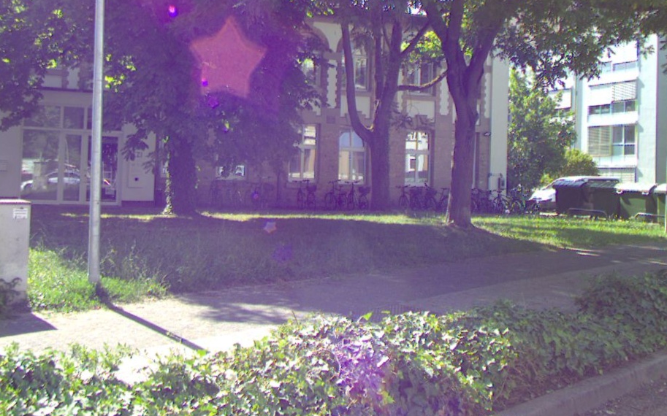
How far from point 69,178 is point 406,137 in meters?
13.4

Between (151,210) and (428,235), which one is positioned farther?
(151,210)

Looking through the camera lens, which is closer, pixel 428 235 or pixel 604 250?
pixel 604 250

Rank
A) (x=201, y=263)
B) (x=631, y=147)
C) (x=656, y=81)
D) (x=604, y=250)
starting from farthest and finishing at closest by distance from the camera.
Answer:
(x=631, y=147) > (x=656, y=81) > (x=604, y=250) > (x=201, y=263)

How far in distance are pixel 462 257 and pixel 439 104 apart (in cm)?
1910

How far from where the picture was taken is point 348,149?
2968 cm

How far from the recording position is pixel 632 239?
17.1 metres

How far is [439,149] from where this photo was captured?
1197 inches

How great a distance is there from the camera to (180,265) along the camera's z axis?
27.4 feet

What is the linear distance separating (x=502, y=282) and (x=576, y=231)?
31.0 feet

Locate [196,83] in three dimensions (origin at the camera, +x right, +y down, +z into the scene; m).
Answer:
(-2.48, -2.17, 12.84)

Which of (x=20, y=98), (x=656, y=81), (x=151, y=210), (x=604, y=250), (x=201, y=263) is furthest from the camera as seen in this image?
(x=656, y=81)

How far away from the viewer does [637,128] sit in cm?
5780

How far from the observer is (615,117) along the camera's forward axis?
56887mm

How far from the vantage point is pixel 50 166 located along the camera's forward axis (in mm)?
24652

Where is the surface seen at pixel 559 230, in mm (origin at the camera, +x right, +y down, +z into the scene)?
(5244, 475, 18121)

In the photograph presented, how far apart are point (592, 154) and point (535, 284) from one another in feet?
160

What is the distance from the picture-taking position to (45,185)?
80.3 feet

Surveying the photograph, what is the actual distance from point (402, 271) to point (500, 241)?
404 centimetres

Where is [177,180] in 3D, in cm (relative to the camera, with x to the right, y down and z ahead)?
(-417, -70, 1894)

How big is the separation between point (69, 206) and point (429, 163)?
51.1 ft

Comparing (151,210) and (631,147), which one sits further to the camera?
(631,147)

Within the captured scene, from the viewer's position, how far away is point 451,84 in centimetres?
1473
